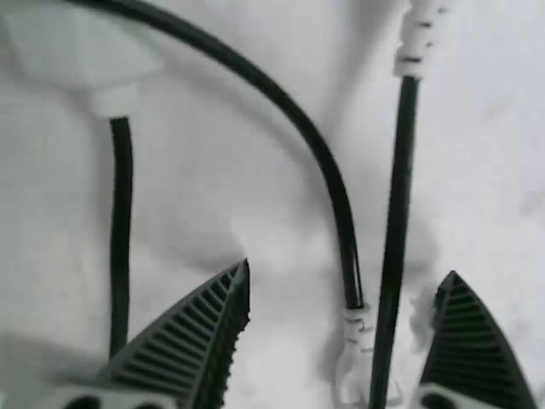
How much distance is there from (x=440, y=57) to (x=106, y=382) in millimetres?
111

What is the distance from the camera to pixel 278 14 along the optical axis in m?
0.097

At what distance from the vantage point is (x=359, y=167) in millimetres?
114

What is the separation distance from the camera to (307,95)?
105 millimetres

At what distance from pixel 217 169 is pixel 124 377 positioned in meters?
0.057

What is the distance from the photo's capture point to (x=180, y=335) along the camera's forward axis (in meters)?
0.093

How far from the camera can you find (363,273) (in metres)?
0.129

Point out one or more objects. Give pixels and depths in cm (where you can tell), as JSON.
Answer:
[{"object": "white block", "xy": [77, 51], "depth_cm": 9.5}, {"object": "straighter cable", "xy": [396, 214]}]

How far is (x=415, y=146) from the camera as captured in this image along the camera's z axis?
0.112 metres

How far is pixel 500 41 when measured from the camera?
10.0cm

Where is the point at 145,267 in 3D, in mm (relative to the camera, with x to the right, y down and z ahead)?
(-39, 21, 125)

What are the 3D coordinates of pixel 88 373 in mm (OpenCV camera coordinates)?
(-65, 64, 145)

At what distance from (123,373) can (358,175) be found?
0.080 meters

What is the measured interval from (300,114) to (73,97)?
5.9 centimetres

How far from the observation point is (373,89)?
105 mm
